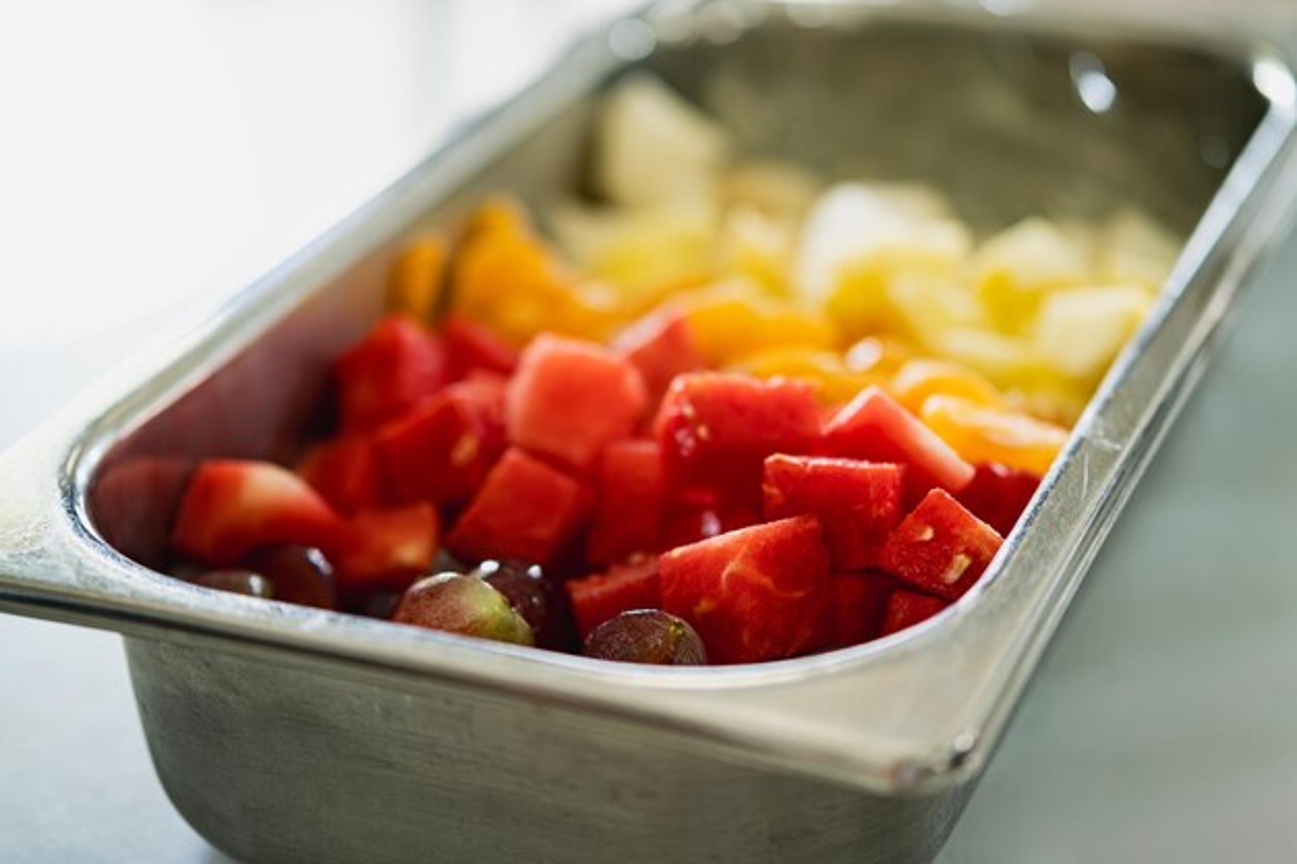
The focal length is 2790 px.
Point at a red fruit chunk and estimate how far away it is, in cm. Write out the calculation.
Position in the image: (249, 512)
Edge pixels: (177, 516), (334, 512)
Size in the image = √((334 - 177)² + (516 - 512)²) = 157 px
Real size ≈ 2.8 cm
Distance from the camera = focal length · real size / size in the image = 2790 · 2.8 / 157 = 49.8 cm
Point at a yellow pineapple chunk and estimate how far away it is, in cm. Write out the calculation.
Position in the image: (873, 237)
Edge pixels: (798, 247), (962, 222)
Size in the image = √((962 - 798)² + (247 - 222)²) = 166 px
Real size ≈ 3.6 cm
Distance from the camera = focal length · real size / size in the image = 2790 · 3.6 / 166 = 60.5 cm
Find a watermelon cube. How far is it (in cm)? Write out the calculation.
Position in the image: (753, 591)
Edge pixels: (661, 597), (829, 585)
Size in the image = √((829 - 661)² + (597 - 585)²) = 168 px
Real size ≈ 2.7 cm
Distance from the camera = focal length · real size / size in the image = 2790 · 2.7 / 168 = 44.8 cm
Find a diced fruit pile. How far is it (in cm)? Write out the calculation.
Position in the image: (686, 411)
Edge pixels: (173, 535), (1142, 311)
Size in the image = √((1142 - 173)² + (535 - 311)²) = 995 px
Real size ≈ 18.4 cm
Distance from the camera = focal length · real size / size in the image = 2790 · 18.4 / 995 = 51.6 cm
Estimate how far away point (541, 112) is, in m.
0.64
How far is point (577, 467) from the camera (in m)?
0.51
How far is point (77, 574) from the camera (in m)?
0.42
